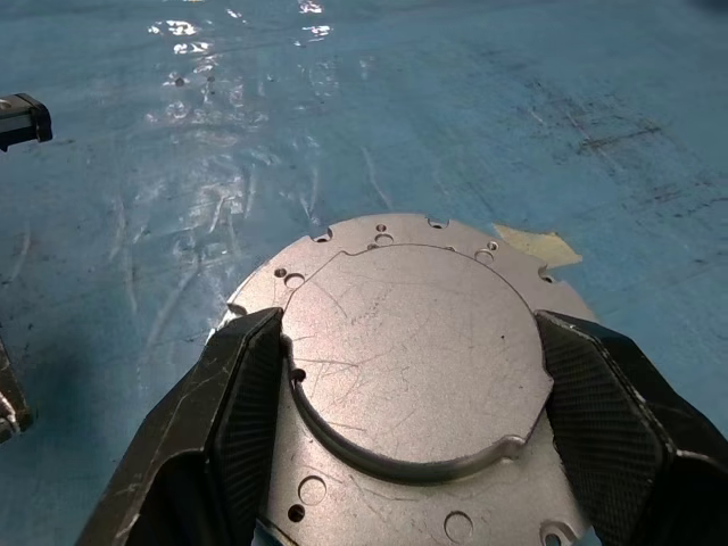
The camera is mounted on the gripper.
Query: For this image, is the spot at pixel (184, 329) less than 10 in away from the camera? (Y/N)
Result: Y
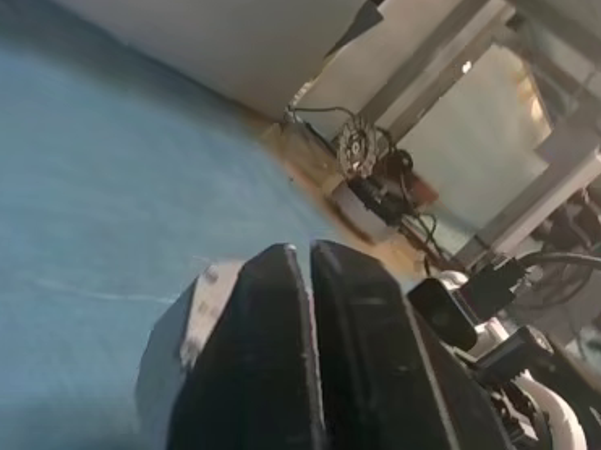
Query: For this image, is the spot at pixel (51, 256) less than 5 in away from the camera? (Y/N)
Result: N
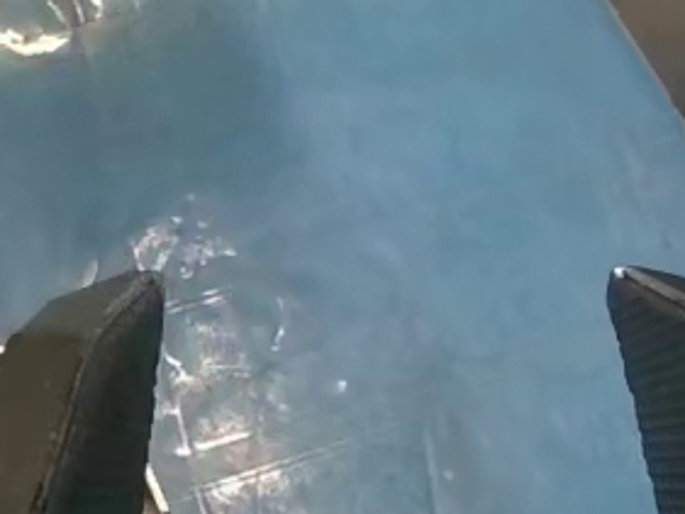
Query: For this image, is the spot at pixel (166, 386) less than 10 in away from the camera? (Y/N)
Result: Y
